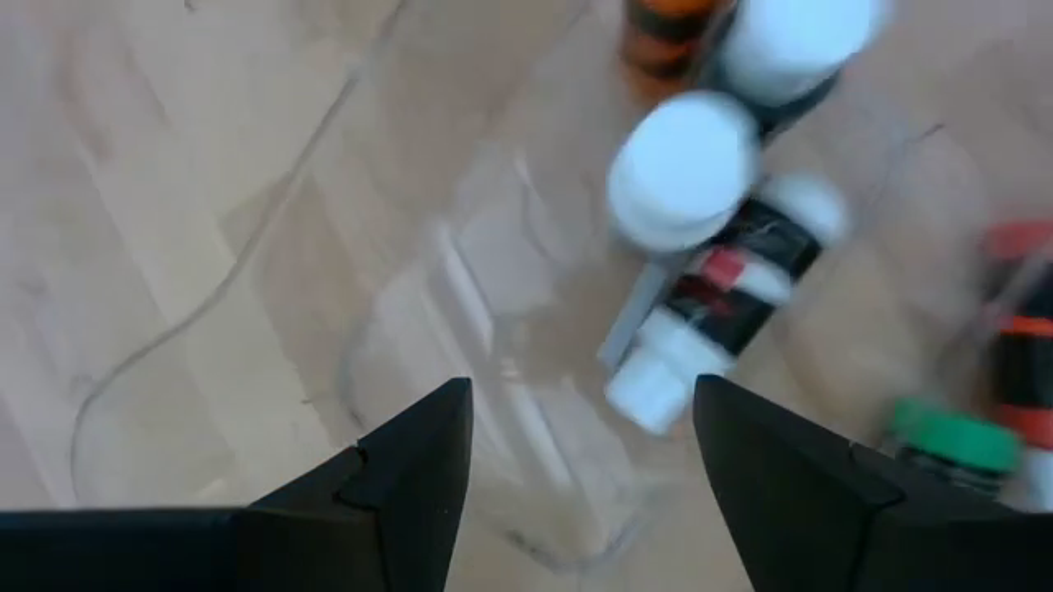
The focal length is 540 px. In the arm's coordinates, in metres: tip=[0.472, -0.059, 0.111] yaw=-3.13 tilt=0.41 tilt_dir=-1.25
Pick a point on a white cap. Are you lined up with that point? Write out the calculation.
White cap: pixel (649, 392)
Where the gripper would land: (593, 360)
Offset right in the image ~ 0.019 m
Offset up in the image ~ -0.008 m
Image right, in the arm's axes = (cos(yaw), sin(yaw)) = (cos(-3.13), sin(-3.13)) = (-1.000, -0.012)
Image up, in the arm's axes = (-sin(yaw), cos(yaw)) = (0.012, -1.000)
Move = offset right * image right + offset up * image up = 0.019 * (-1.000, -0.012) + (-0.008) * (0.012, -1.000) = (-0.019, 0.008) m
Target = tip + move = (0.472, -0.059) + (-0.019, 0.008) = (0.453, -0.051) m
Length of the move = sqrt((-0.019)**2 + 0.008**2) = 0.021 m
Lined up (within 0.02 m)? 0.021 >= 0.02, so no
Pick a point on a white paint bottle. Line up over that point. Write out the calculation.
White paint bottle: pixel (736, 282)
Where the gripper would land: (593, 360)
Offset right in the image ~ 0.046 m
Offset up in the image ~ 0.027 m
Image right, in the arm's axes = (cos(yaw), sin(yaw)) = (cos(-3.13), sin(-3.13)) = (-1.000, -0.012)
Image up, in the arm's axes = (-sin(yaw), cos(yaw)) = (0.012, -1.000)
Move = offset right * image right + offset up * image up = 0.046 * (-1.000, -0.012) + 0.027 * (0.012, -1.000) = (-0.046, -0.028) m
Target = tip + move = (0.472, -0.059) + (-0.046, -0.028) = (0.426, -0.087) m
Length of the move = sqrt((-0.046)**2 + (-0.028)**2) = 0.054 m
Lined up to begin with (within 0.02 m)? 0.054 >= 0.02, so no
